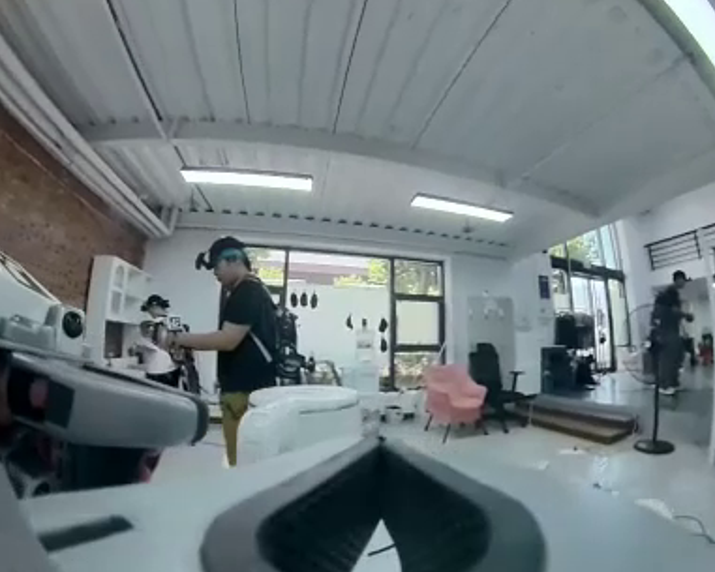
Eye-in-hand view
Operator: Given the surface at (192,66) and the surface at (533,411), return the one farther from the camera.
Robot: The surface at (533,411).
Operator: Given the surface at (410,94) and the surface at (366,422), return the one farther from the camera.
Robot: The surface at (366,422).
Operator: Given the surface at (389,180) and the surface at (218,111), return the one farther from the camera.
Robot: The surface at (389,180).
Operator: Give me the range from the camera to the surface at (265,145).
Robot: 7.3 ft.
